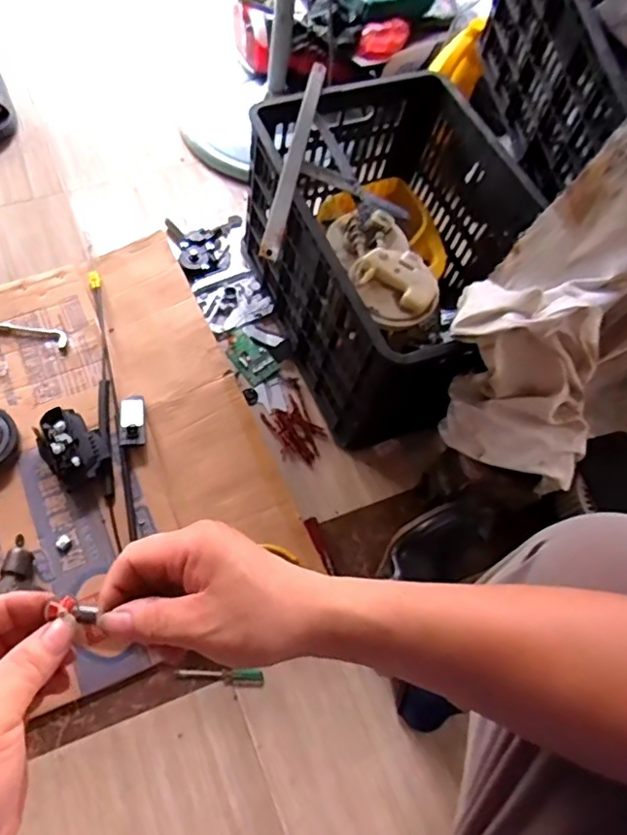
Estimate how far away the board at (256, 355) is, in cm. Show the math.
Opposite edges: (230, 333), (274, 377)
Actual size ≈ 10.8 cm
Size in pixels = √((274 − 230)² + (377 − 333)²) = 62 px
Focal length ≈ 580 px
Depth = focal length × actual size / size in pixels = 580 × 10.8 / 62 = 101.0 cm
